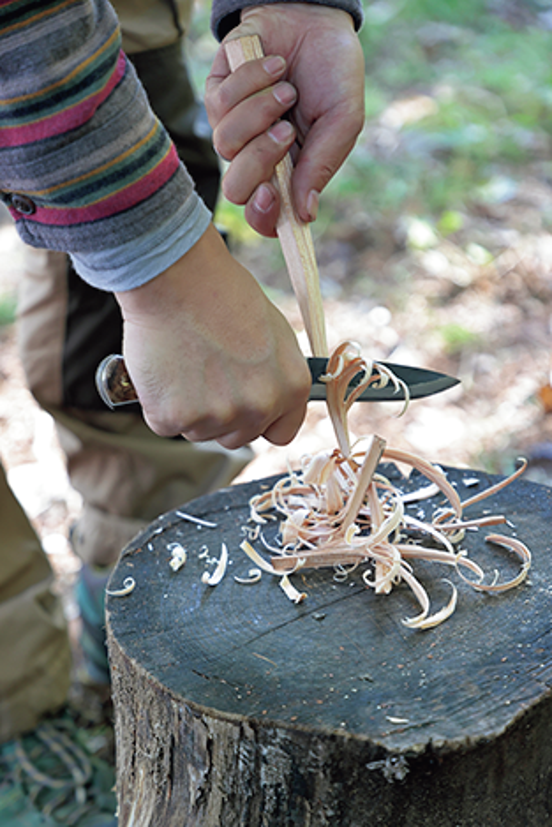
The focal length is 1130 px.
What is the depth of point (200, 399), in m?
0.608
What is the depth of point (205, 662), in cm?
62.2
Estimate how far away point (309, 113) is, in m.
0.754
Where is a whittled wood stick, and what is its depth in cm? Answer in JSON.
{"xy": [290, 226], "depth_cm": 73.3}
